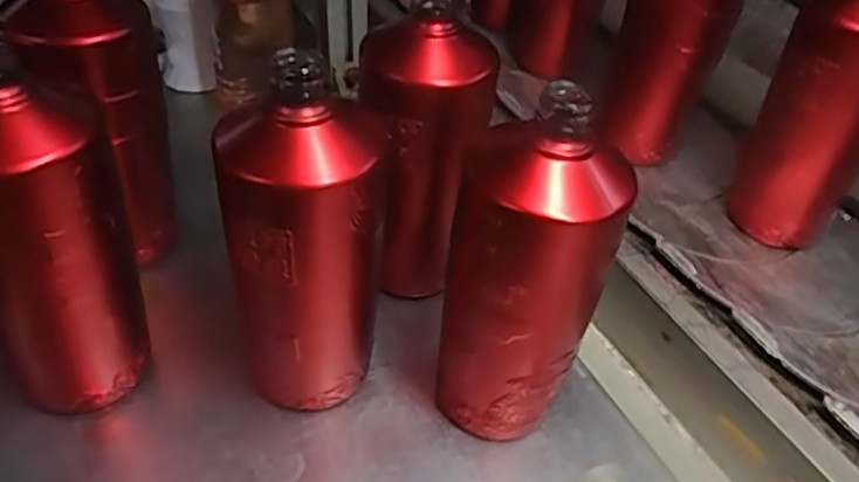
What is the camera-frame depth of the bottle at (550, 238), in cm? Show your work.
Edges: (581, 87), (461, 428)
Actual size across the view ≈ 19.6 cm
Apparent size = √((581 − 461)² + (428 − 87)²) = 361 px
Focal length ≈ 690 px
Depth = focal length × actual size / apparent size = 690 × 19.6 / 361 = 37.5 cm
